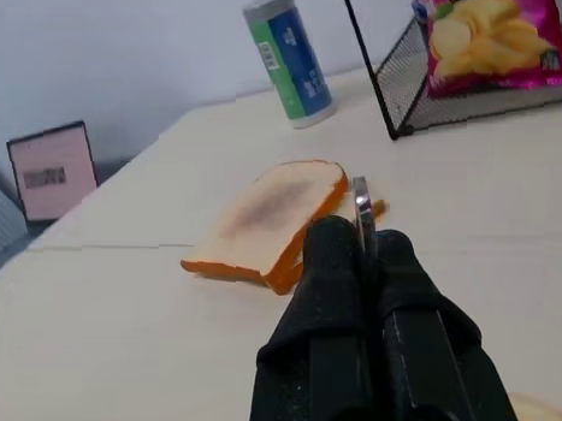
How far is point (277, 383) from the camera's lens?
2.48 inches

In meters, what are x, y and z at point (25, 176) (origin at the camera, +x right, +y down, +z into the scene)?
(-0.616, -0.083, 1.177)

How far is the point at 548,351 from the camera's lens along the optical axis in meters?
0.21

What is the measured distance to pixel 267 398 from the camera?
6.1 centimetres

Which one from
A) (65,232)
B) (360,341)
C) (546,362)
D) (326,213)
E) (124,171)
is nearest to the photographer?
(360,341)

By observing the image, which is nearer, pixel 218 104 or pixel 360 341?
pixel 360 341

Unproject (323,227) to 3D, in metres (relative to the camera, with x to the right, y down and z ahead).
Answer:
(0.008, 0.003, 0.093)

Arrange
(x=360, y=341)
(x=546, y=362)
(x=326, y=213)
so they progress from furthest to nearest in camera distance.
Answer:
(x=326, y=213) > (x=546, y=362) > (x=360, y=341)

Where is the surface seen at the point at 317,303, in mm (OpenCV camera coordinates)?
(5, 13, 68)

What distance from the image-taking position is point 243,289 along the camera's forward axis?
14.29 inches

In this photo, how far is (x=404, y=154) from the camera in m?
0.43

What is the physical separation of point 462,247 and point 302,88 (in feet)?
1.08

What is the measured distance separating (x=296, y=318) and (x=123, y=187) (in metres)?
0.68

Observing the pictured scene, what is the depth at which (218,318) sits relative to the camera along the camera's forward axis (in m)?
0.34

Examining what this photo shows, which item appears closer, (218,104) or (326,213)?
(326,213)

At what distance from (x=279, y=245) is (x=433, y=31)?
26.3 centimetres

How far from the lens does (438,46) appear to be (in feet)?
1.46

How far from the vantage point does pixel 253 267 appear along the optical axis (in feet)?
1.11

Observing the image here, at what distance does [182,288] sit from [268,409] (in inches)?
13.89

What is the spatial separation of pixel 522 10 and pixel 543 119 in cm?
9.7

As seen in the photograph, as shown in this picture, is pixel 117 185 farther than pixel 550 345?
Yes

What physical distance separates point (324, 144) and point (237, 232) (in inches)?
7.19

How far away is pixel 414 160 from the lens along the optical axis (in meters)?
0.41
